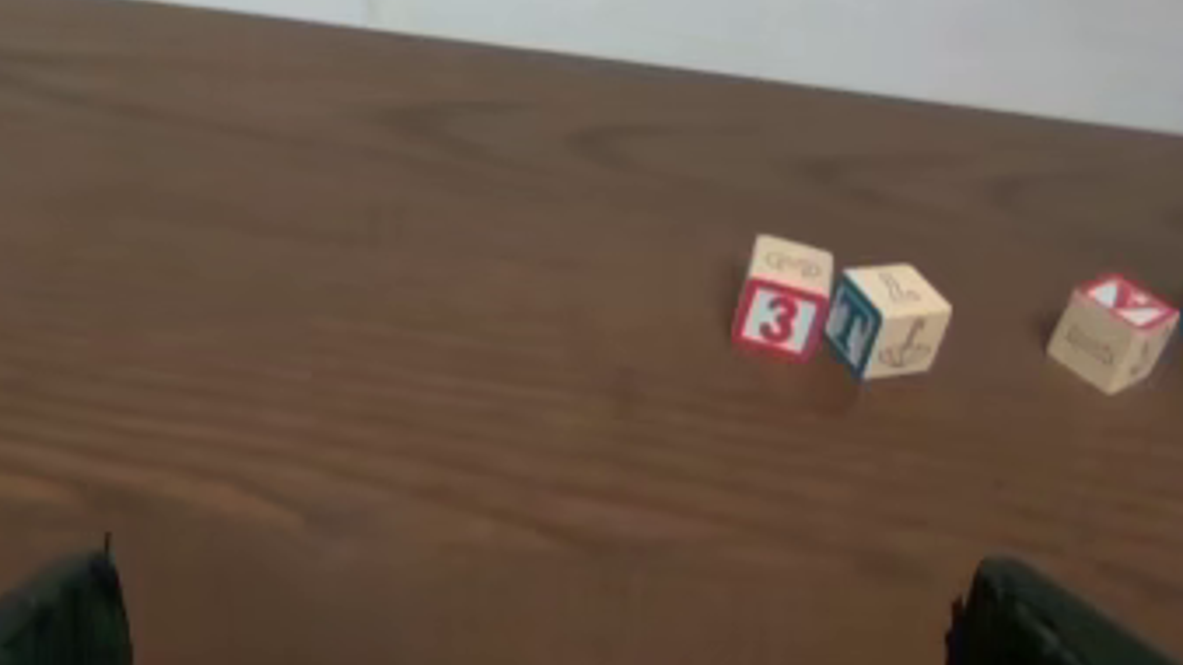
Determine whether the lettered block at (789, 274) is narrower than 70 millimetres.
yep
